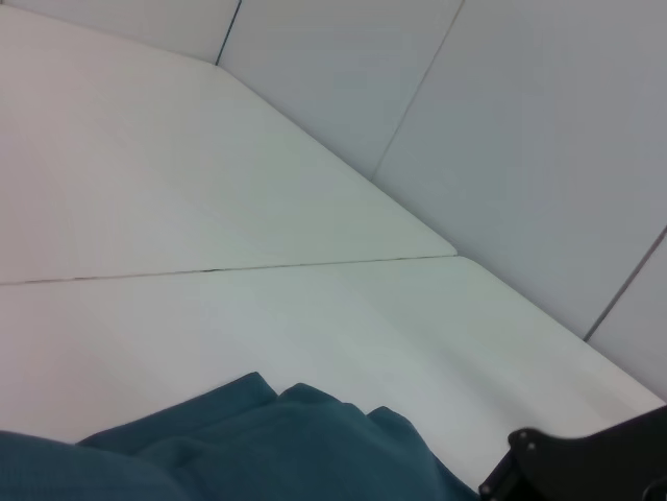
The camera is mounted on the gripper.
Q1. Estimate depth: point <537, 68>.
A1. The depth is 812 millimeters.

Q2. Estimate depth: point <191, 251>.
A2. The depth is 511 millimeters.

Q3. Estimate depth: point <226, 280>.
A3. The depth is 497 millimeters.

